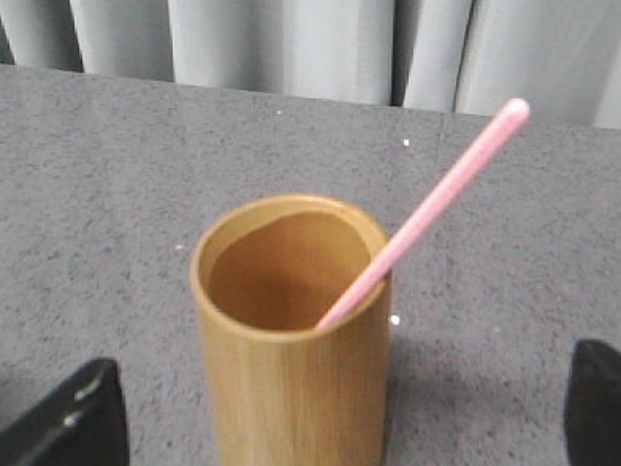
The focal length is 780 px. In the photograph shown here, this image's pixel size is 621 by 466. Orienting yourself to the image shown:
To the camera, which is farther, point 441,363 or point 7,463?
point 441,363

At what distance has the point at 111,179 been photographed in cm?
56.3

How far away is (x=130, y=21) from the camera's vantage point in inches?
26.32

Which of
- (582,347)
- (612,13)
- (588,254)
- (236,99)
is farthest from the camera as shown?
(236,99)

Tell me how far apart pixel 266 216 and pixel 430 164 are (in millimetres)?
264

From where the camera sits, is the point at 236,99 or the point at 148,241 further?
the point at 236,99

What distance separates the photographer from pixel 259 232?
336mm

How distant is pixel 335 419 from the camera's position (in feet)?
1.018

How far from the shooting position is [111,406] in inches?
4.31

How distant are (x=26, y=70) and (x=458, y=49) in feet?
1.215

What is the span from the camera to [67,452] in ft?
0.312

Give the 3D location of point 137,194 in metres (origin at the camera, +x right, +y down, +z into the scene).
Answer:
(-0.121, -0.027, 0.550)

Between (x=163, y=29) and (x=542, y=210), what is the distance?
0.357 m

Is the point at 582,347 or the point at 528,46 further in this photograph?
the point at 528,46

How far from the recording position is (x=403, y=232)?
11.00 inches

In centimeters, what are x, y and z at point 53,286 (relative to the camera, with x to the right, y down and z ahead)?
(-15.5, 3.2, 48.3)

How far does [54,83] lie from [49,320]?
0.912ft

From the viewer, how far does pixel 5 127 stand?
615 millimetres

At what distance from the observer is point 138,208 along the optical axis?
539mm

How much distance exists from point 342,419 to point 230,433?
49 millimetres

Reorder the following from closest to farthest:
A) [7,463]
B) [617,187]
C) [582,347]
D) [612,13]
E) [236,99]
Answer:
[7,463], [582,347], [617,187], [612,13], [236,99]

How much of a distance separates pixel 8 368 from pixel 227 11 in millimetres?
334

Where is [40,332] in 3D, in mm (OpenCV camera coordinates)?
(-153, 56, 455)
